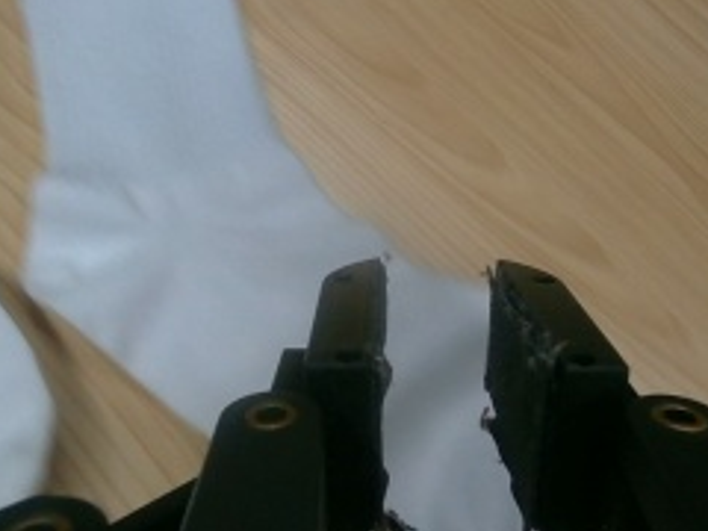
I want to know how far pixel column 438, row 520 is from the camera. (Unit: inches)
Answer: about 7.0 in
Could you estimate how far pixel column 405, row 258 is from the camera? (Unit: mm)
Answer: about 208 mm
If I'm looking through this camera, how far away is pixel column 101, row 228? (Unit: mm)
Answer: about 197 mm
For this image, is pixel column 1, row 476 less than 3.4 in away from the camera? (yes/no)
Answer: no
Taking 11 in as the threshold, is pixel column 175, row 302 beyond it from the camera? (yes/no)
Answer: no
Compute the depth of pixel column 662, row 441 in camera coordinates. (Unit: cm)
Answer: about 6.5 cm
